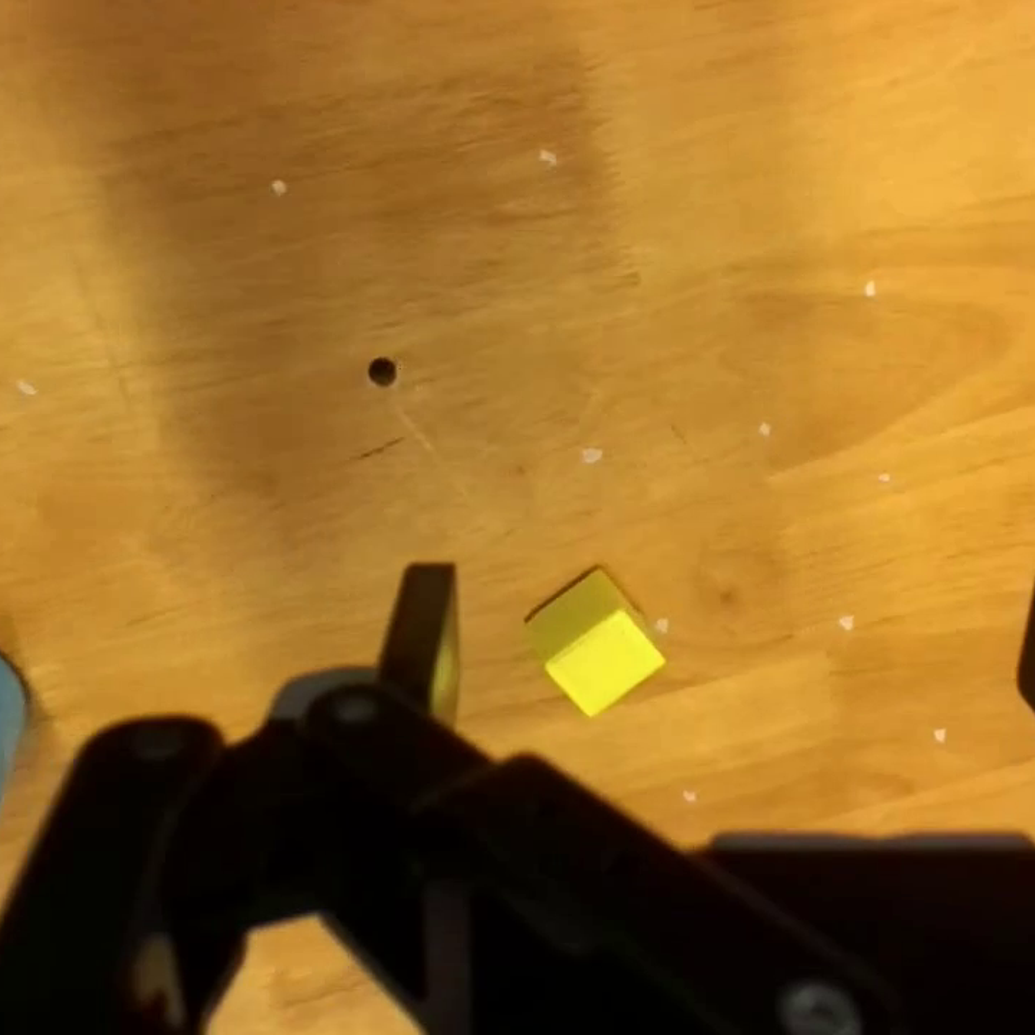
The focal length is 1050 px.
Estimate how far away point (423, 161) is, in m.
0.325
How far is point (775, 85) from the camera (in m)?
0.333
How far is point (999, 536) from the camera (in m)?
0.394
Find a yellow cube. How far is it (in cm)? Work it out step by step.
Location: (591, 641)
Edge pixels: (558, 595), (628, 690)
Size in the image = sqrt((628 - 558)^2 + (690 - 595)^2) = 118 px
True size ≈ 4.1 cm
Depth = focal length * true size / size in the image = 1050 * 4.1 / 118 = 36.5 cm
